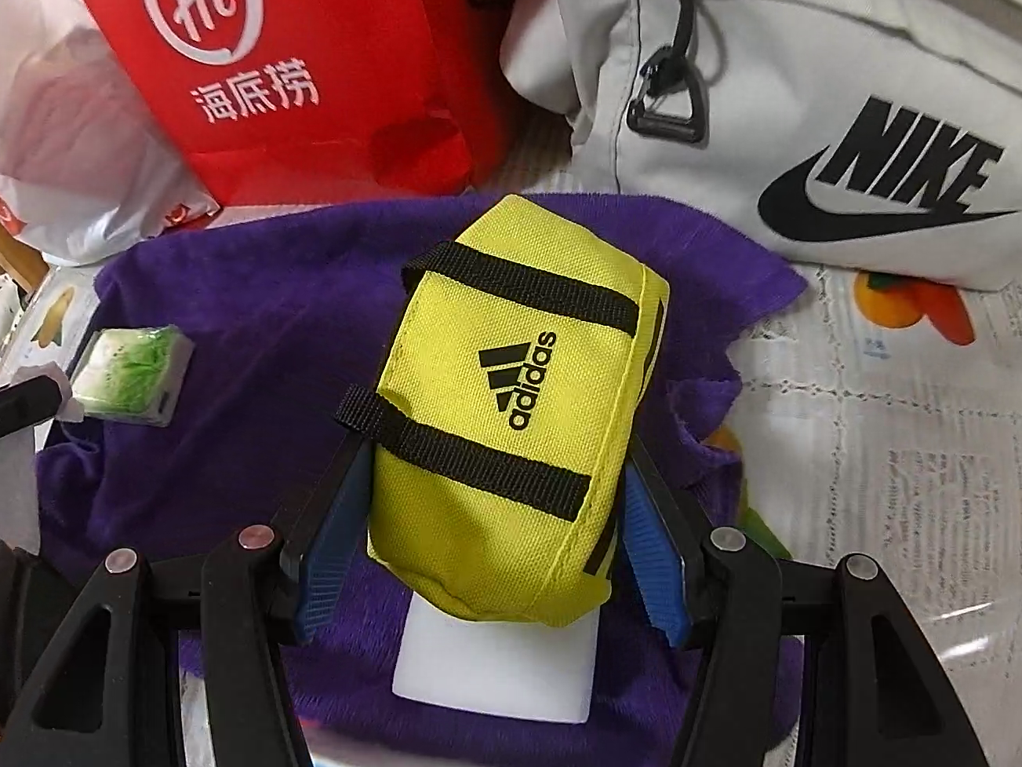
Q: Suppose the picture is shown in a mirror. Does the purple terry towel at [288, 308] then appear on the right?
[a] no
[b] yes
A: b
Q: To keep the part of the grey Nike bag at [746, 49] in view, which half of the photo should you cover, the left or right?
[a] right
[b] left
A: b
